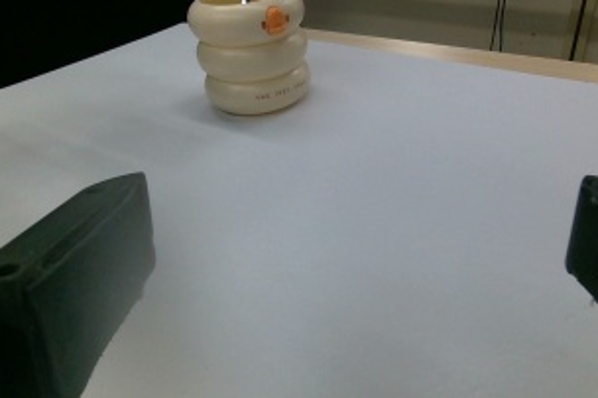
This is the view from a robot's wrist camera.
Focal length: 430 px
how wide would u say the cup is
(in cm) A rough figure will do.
9
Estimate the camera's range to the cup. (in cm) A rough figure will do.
34
